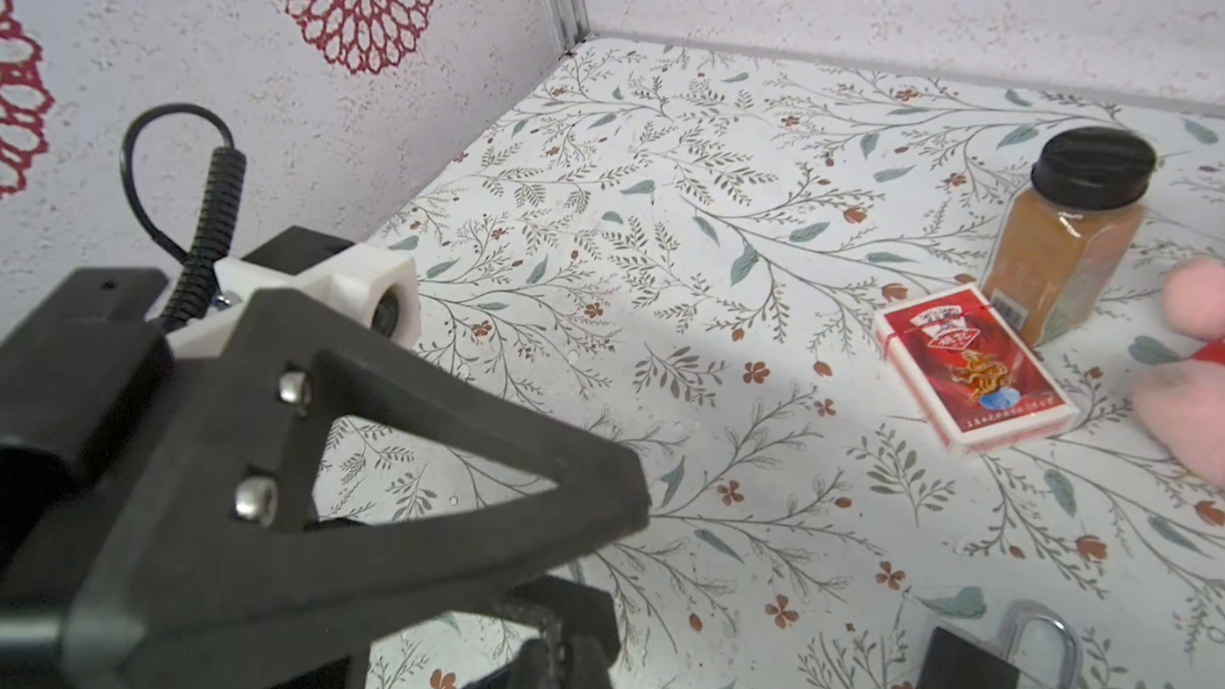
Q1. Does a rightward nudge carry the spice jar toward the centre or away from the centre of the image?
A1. Away from the centre.

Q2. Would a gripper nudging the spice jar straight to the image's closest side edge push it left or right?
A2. Right.

